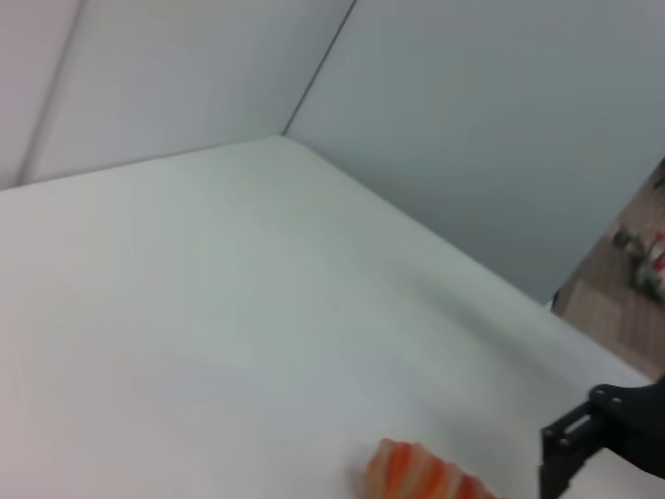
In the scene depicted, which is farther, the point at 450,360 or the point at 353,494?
the point at 450,360

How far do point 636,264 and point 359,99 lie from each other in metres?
2.620

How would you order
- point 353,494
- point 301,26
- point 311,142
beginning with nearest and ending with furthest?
point 353,494, point 301,26, point 311,142

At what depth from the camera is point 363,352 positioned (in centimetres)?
53.9

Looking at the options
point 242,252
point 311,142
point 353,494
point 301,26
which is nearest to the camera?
point 353,494

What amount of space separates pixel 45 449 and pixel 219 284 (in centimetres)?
19.7

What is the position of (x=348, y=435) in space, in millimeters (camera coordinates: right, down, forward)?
(9, 108, 453)

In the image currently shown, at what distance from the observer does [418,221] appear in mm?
837

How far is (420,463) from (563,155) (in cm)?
46.4

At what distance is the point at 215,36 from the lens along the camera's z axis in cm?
59.6

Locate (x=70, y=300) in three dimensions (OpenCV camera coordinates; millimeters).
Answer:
(-145, 28, 431)

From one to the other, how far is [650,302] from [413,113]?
2349 mm

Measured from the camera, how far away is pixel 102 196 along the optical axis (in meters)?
0.542

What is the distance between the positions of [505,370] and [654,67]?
329 millimetres

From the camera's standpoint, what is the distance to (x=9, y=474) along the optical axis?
12.65 inches

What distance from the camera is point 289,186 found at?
72.4 centimetres

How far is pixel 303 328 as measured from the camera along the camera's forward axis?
52.6 centimetres

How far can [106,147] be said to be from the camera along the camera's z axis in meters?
0.564

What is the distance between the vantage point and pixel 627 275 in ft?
9.897

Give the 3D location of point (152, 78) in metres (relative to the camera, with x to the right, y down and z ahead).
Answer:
(-0.129, -0.123, 0.559)

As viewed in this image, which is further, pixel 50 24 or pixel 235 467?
pixel 50 24

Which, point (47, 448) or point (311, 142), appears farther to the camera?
point (311, 142)

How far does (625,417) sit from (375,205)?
445mm
